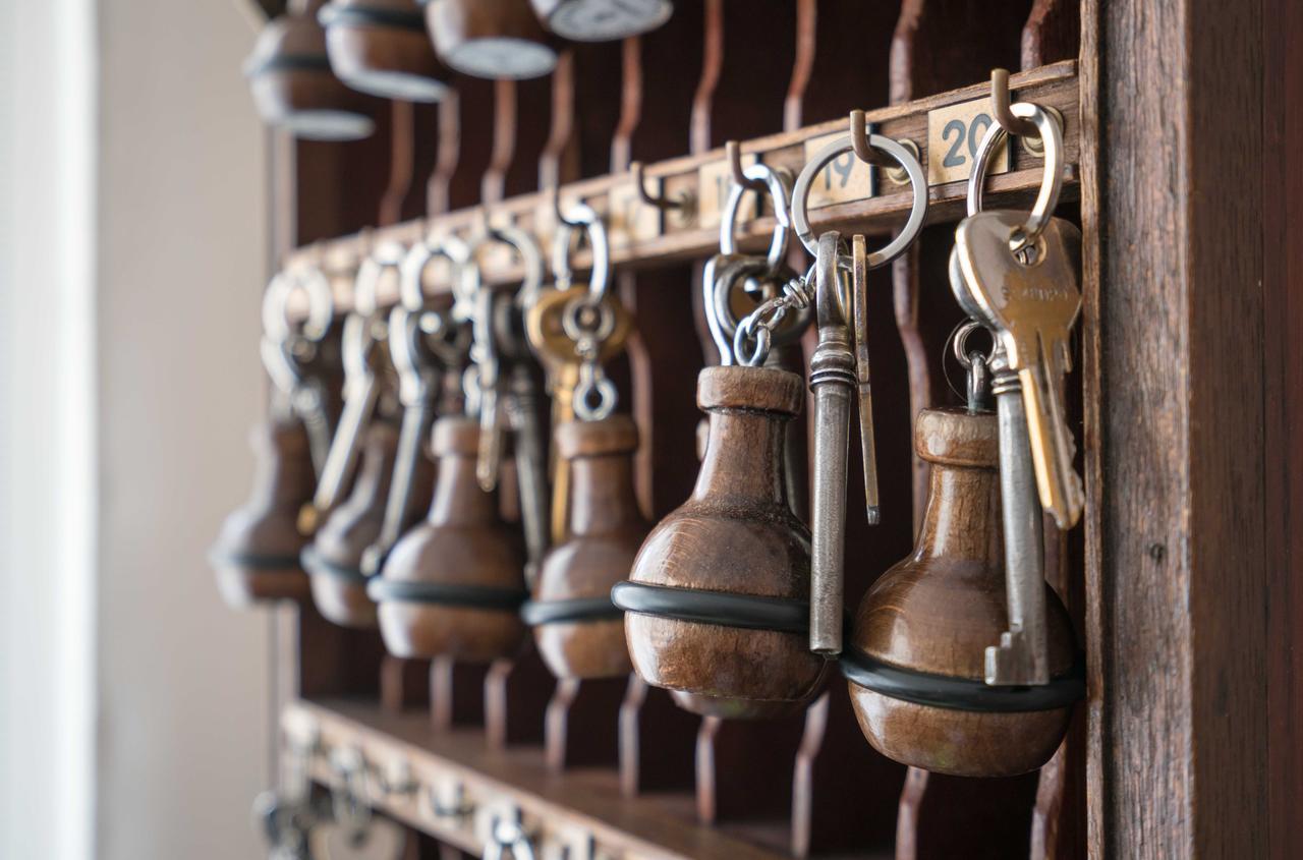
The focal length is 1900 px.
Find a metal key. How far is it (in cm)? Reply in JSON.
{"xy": [1017, 528], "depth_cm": 37.1}
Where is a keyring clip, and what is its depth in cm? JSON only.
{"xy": [1046, 179], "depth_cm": 38.0}
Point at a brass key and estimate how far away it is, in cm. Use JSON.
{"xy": [1031, 333], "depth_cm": 37.1}
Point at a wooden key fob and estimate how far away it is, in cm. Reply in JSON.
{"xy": [954, 628], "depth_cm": 37.9}
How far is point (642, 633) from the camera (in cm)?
39.7
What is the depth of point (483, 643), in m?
0.512
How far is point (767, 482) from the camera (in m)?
0.409
